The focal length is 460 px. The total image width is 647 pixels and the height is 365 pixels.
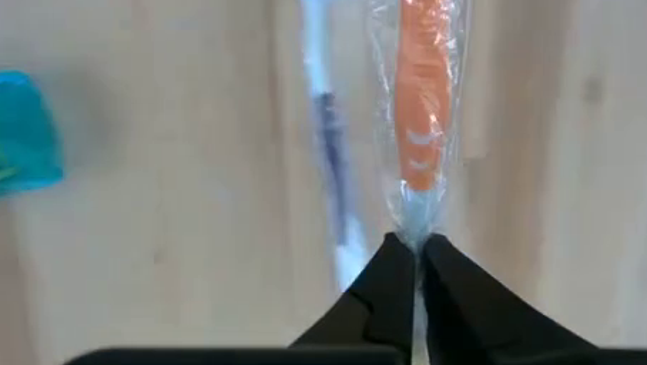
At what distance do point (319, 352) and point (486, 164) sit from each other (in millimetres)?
184

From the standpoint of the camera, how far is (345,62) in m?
0.177

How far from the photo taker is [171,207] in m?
0.181

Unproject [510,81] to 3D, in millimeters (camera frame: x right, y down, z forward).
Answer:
(82, -44, 193)

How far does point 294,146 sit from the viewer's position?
0.183 m

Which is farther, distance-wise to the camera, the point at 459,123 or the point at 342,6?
the point at 459,123

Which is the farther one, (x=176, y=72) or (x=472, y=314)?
(x=176, y=72)

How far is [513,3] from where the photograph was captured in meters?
0.183

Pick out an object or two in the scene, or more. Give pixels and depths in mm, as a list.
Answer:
- orange toothbrush (422, 73): 102 mm

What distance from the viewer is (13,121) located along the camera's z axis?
0.496ft

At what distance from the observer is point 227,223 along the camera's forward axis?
0.613 ft

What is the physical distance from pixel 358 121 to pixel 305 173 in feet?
0.097

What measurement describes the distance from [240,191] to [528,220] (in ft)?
0.448

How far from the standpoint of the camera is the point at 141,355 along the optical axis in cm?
3.7

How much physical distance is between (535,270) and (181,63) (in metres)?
0.189

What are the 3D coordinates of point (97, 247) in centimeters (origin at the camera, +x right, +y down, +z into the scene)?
(-8.3, 2.4, 18.0)

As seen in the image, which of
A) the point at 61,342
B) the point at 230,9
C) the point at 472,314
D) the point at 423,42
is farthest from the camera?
the point at 61,342

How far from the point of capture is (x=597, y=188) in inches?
8.67
